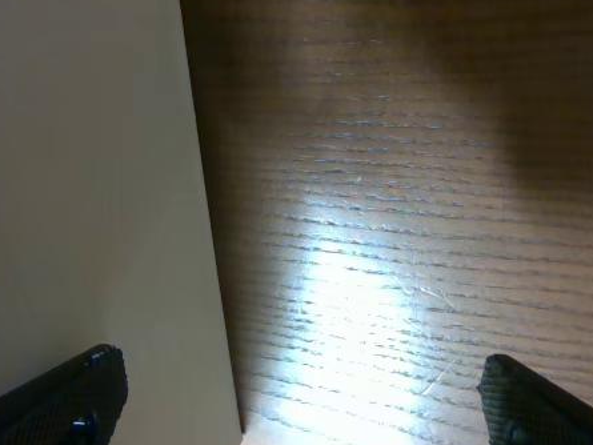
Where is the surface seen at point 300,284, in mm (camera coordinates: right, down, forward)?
(1, 22, 157)

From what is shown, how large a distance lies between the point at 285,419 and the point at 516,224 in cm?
11.8

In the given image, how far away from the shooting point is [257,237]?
15.6 centimetres

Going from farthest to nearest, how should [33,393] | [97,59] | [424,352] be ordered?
1. [424,352]
2. [97,59]
3. [33,393]

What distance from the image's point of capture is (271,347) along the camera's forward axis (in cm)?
16.9

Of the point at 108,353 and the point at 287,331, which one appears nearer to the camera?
the point at 108,353

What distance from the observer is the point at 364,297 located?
0.15m

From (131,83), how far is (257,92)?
4.1 centimetres

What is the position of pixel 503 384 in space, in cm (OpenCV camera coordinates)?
(4.1, 3.2, 8.5)

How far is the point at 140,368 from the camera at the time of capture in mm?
120

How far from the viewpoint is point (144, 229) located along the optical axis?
12.1 centimetres

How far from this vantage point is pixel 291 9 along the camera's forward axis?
0.13 meters

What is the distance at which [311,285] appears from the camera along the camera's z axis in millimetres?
156

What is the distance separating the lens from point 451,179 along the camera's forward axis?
5.18 inches

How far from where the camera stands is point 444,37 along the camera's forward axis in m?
0.12

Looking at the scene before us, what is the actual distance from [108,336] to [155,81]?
2.78 inches

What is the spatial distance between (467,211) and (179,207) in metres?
0.09

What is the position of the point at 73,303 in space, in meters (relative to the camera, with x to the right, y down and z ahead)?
(-0.051, 0.018, 0.098)

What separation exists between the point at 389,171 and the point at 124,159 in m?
0.08

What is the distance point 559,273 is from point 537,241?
1.2 centimetres

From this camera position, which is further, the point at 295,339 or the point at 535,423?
the point at 295,339

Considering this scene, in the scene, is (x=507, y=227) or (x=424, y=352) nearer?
(x=507, y=227)

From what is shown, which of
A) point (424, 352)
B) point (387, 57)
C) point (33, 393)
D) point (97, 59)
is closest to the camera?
point (33, 393)
